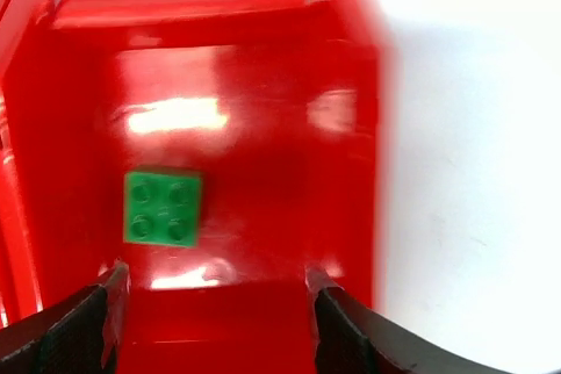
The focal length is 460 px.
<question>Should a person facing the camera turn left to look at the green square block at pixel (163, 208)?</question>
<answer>No</answer>
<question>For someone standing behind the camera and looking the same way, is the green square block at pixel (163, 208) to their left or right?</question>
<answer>Left</answer>
